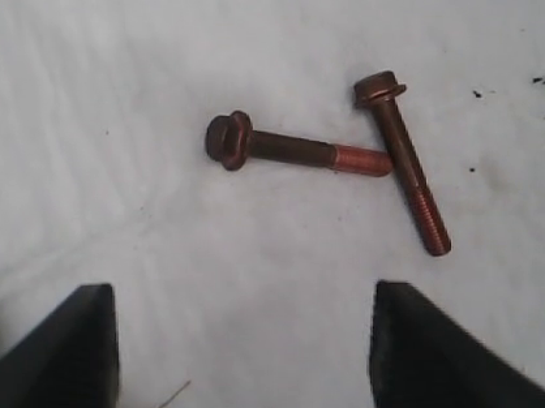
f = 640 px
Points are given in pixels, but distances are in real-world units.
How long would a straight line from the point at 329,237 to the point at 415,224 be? about 4.0 centimetres
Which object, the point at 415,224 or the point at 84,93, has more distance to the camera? the point at 415,224
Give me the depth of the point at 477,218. about 27.5 centimetres
